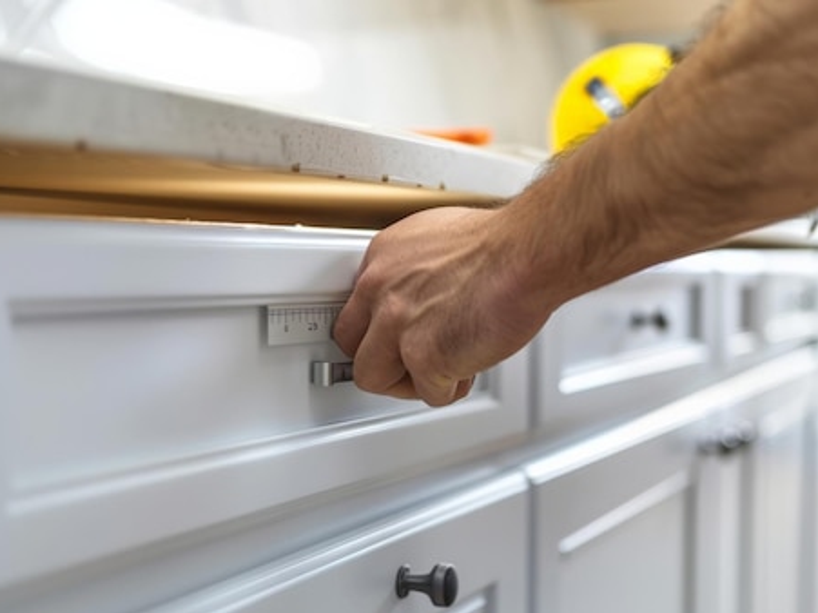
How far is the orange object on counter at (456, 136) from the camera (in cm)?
95.9
